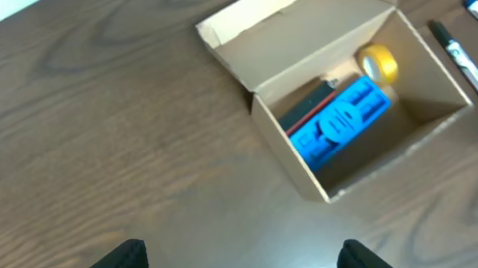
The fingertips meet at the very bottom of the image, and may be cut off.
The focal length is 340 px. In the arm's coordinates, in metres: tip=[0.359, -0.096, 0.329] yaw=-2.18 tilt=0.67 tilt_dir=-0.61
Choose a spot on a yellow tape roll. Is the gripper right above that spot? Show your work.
Yellow tape roll: at (377, 64)
Spot straight below the gripper: (236, 224)
Error right in the image ≈ 0.176 m
Error up in the image ≈ 0.200 m
Image right, in the arm's axes = (cos(yaw), sin(yaw)) = (cos(-2.18), sin(-2.18)) = (-0.572, -0.820)
Image up, in the arm's axes = (-sin(yaw), cos(yaw)) = (0.820, -0.572)
Move = error right × image right + error up × image up = 0.176 × (-0.572, -0.820) + 0.200 × (0.820, -0.572) = (0.063, -0.259) m
Target = tip + move = (0.359, -0.096) + (0.063, -0.259) = (0.422, -0.355) m
Distance to move = √(0.063² + (-0.259)²) = 0.267 m
Lined up (within 0.02 m)? 0.267 ≥ 0.02, so no
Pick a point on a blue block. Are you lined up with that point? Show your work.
Blue block: at (336, 124)
Spot straight below the gripper: (236, 224)
Error right in the image ≈ 0.124 m
Error up in the image ≈ 0.124 m
Image right, in the arm's axes = (cos(yaw), sin(yaw)) = (cos(-2.18), sin(-2.18)) = (-0.572, -0.820)
Image up, in the arm's axes = (-sin(yaw), cos(yaw)) = (0.820, -0.572)
Move = error right × image right + error up × image up = 0.124 × (-0.572, -0.820) + 0.124 × (0.820, -0.572) = (0.031, -0.173) m
Target = tip + move = (0.359, -0.096) + (0.031, -0.173) = (0.390, -0.269) m
Distance to move = √(0.031² + (-0.173)²) = 0.176 m
Lined up (within 0.02 m)? 0.176 ≥ 0.02, so no
